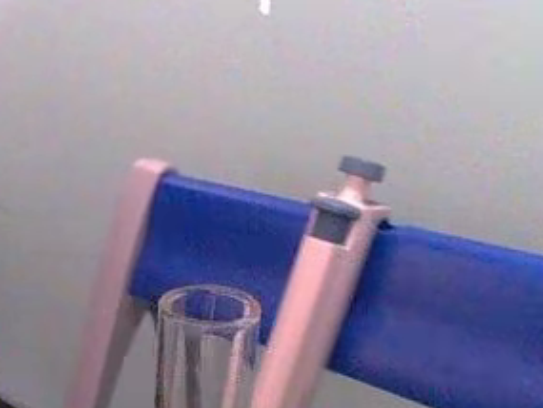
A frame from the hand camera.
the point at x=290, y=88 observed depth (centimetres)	47.3
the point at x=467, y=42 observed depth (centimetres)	41.5
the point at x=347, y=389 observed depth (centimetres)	47.0
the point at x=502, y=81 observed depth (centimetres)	40.7
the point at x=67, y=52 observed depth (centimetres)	57.5
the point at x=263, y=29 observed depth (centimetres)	48.0
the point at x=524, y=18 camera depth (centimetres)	40.0
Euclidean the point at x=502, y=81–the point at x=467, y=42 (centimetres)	2.7
